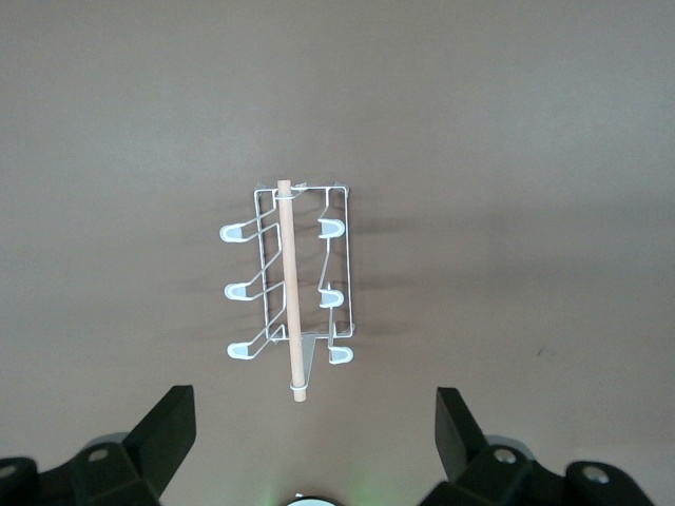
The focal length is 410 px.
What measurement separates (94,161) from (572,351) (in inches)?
30.51

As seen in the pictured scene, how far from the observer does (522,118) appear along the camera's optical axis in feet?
1.858

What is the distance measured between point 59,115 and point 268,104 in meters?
0.299

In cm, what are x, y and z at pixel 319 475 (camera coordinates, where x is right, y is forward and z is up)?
(-3.7, 68.7, -36.9)

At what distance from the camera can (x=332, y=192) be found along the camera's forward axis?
1.933 ft

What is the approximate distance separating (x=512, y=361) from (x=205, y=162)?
55.4 centimetres

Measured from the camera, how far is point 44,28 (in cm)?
55.4

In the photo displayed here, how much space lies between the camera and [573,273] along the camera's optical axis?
609 millimetres

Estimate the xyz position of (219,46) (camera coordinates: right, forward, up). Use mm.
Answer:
(-165, 555, 288)

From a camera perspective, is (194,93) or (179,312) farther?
(179,312)

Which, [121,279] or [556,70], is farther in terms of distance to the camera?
[121,279]

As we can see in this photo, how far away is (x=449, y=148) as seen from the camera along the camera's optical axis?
1.890 ft

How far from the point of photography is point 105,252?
0.614 meters

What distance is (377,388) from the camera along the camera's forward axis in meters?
0.652

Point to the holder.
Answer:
[300, 286]

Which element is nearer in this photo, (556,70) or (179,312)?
(556,70)

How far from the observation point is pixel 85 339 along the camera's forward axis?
0.643m

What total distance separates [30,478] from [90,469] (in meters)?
0.013
